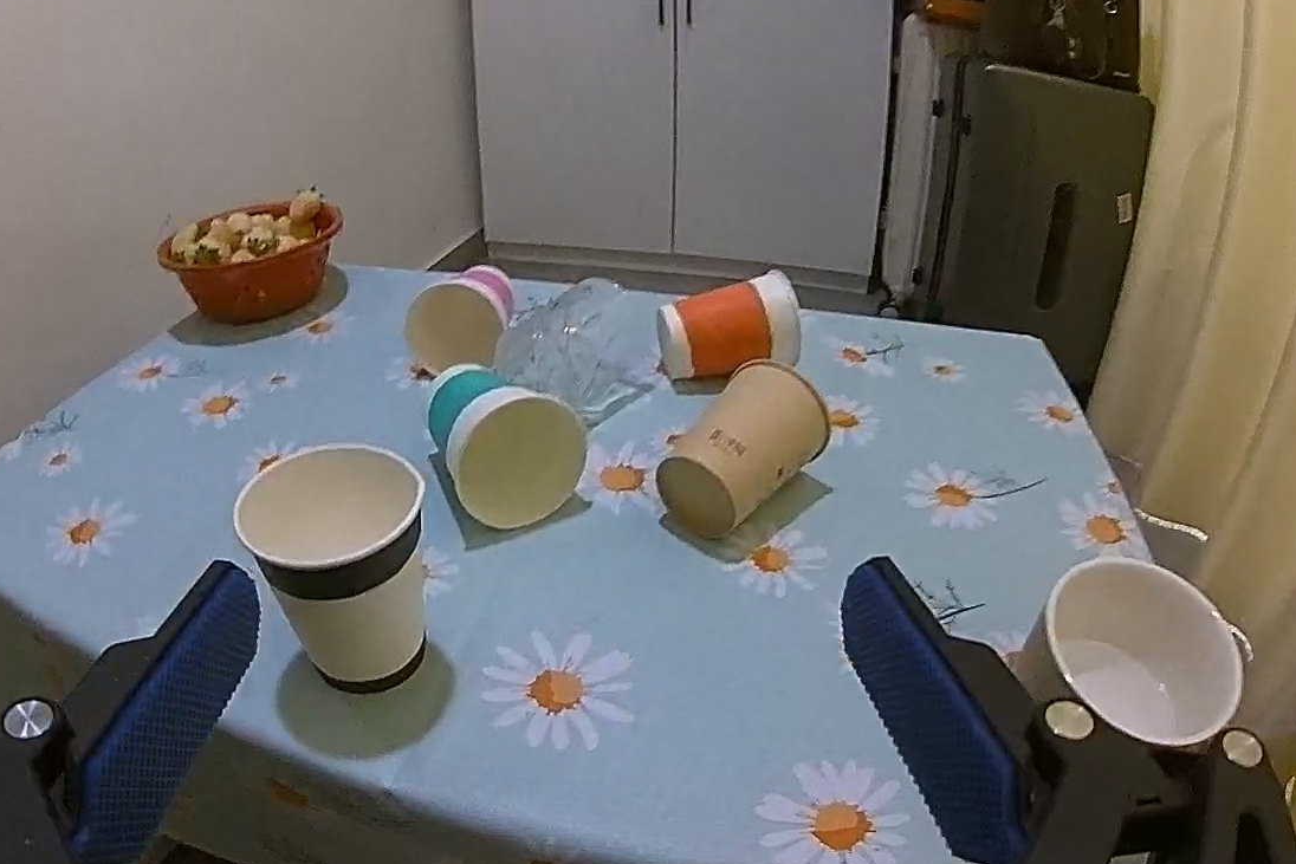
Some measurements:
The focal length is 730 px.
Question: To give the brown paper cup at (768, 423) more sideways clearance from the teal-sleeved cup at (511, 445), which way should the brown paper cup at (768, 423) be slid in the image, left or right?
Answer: Right

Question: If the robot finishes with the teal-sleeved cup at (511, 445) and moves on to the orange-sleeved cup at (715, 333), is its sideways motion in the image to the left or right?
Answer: Right

